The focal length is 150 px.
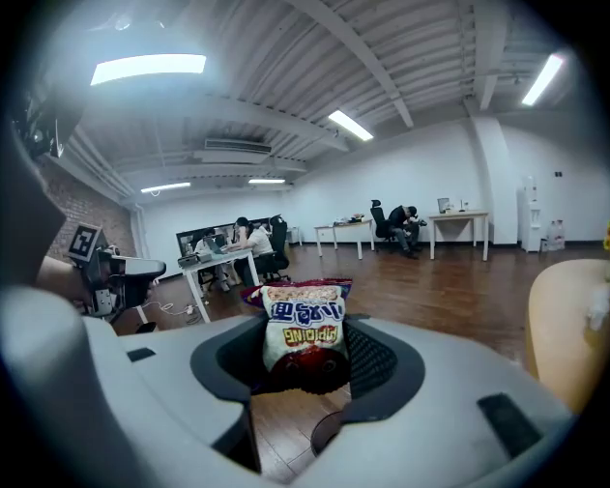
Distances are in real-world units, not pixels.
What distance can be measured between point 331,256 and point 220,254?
7.857ft

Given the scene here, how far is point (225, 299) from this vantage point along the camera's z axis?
2026 mm

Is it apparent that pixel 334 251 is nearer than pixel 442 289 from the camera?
No

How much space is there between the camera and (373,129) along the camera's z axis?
8.916 ft

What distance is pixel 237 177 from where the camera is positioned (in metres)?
4.34

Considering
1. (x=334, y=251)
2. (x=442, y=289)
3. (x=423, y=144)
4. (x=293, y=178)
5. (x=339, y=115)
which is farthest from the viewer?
(x=293, y=178)

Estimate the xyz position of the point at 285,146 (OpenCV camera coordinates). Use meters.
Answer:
(-0.488, -2.424, 3.233)

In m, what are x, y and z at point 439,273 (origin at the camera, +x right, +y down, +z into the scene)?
(1.723, 0.389, 1.463)

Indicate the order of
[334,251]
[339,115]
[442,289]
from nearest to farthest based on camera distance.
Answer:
1. [442,289]
2. [339,115]
3. [334,251]

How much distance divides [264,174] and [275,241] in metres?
3.77

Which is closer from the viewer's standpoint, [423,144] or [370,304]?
[370,304]

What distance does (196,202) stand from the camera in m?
3.88

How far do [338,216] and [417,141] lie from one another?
8.916 feet

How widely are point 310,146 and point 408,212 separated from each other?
282.0cm

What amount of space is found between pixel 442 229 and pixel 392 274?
1.85 meters

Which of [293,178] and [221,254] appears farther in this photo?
[293,178]

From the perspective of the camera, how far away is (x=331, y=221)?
14.498 feet

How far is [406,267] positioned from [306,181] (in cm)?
399.2

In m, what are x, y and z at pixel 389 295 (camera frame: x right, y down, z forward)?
(0.901, 0.553, 1.398)

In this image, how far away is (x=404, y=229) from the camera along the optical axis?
98.64 inches

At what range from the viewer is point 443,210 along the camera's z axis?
1.90m

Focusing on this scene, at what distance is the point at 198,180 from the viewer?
3.62 meters

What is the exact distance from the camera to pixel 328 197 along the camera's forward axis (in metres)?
4.26
